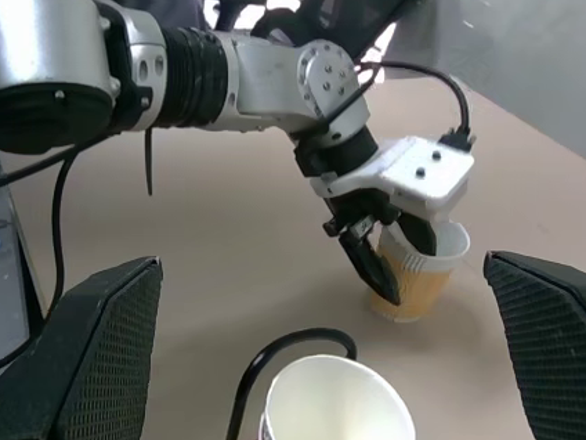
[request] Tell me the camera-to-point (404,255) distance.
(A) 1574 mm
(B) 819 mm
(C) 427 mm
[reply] (C)
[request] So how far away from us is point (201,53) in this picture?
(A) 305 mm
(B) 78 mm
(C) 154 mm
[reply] (A)
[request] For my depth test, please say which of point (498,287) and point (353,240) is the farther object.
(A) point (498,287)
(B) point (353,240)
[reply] (B)
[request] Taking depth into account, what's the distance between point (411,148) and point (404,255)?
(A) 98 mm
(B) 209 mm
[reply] (A)
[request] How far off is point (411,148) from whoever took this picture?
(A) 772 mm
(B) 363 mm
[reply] (B)
